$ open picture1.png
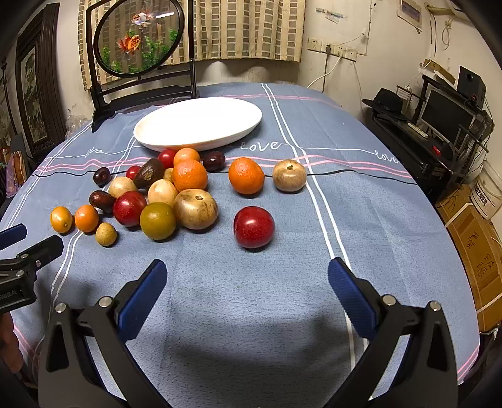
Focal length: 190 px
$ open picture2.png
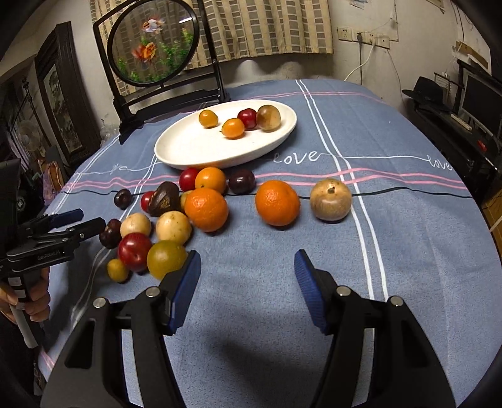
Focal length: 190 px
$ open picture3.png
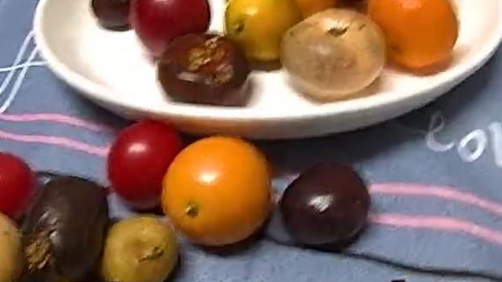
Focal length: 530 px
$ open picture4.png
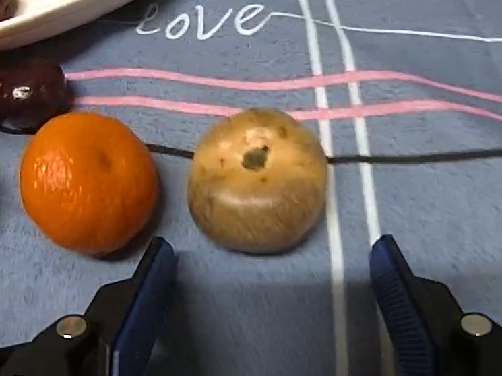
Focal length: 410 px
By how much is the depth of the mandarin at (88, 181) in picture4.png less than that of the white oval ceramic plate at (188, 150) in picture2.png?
21.7 cm.
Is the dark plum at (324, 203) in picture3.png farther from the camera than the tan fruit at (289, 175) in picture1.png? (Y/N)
N.
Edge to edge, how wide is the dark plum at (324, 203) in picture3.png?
3.0 cm.
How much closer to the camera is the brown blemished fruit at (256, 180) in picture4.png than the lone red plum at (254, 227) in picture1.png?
4.5 cm.
